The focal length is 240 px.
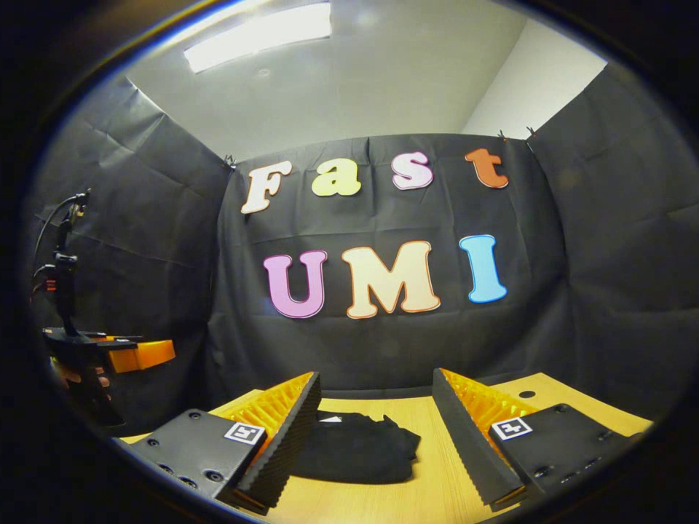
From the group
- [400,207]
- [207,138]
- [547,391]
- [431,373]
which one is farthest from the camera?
[207,138]

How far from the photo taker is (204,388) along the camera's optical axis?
78.1 cm

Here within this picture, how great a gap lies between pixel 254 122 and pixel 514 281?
248.7 centimetres

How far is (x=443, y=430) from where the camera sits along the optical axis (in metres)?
0.414

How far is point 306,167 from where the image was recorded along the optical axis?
113.7cm

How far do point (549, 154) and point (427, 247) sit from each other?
884 mm

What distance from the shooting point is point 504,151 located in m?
0.971

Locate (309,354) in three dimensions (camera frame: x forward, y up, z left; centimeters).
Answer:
(88.2, -40.9, 16.7)

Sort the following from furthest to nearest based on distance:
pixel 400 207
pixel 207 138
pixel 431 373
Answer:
pixel 207 138, pixel 400 207, pixel 431 373

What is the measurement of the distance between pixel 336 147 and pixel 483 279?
1026mm

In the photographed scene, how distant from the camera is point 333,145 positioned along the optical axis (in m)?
1.164

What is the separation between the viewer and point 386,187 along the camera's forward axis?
1.038 m

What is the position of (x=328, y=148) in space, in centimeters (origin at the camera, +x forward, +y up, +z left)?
(116.2, 69.9, 12.7)

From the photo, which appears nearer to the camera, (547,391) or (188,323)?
(547,391)

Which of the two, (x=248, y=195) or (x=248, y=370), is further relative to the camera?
(x=248, y=195)

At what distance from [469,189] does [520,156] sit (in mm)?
444

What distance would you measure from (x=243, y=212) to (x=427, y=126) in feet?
6.441

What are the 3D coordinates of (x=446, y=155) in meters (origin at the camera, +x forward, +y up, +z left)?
(1.035, 0.626, -0.469)

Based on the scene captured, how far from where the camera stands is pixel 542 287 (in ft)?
2.523

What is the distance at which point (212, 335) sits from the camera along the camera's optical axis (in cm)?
95.1

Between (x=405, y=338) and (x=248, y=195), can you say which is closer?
(x=405, y=338)

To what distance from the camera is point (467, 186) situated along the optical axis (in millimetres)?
963

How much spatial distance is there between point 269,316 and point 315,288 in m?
0.241
